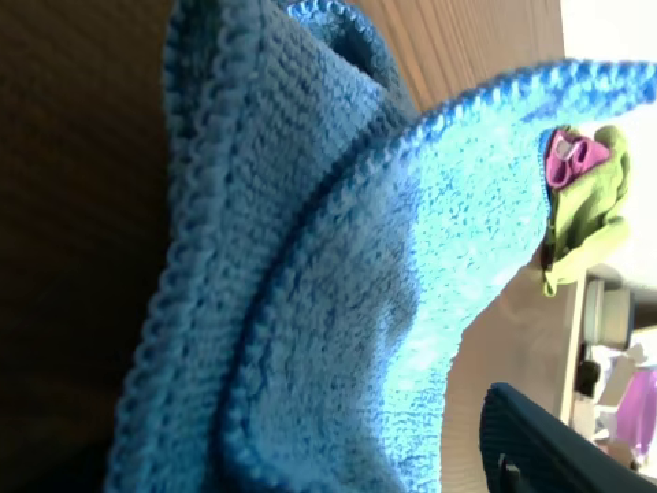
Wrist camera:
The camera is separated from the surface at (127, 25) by 0.079 m.
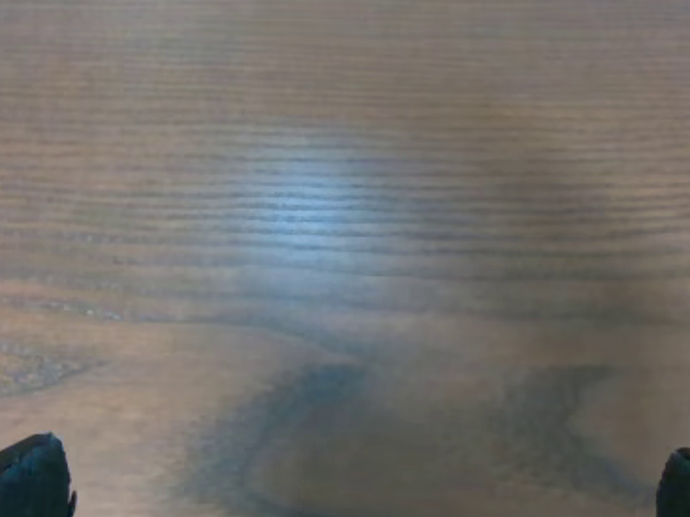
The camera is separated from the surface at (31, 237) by 0.202 m.
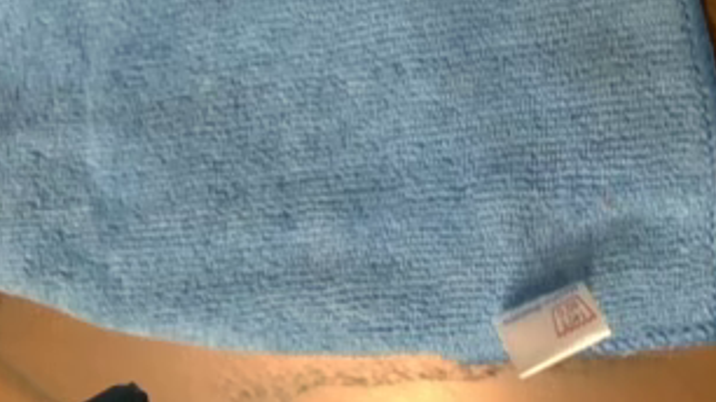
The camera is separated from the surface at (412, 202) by 0.183 m.
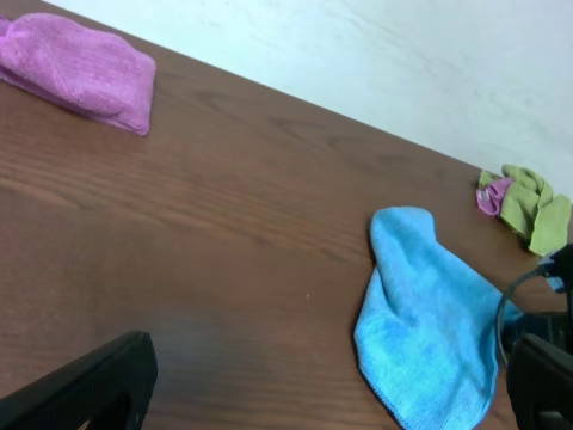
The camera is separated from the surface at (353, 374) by 0.348 m.
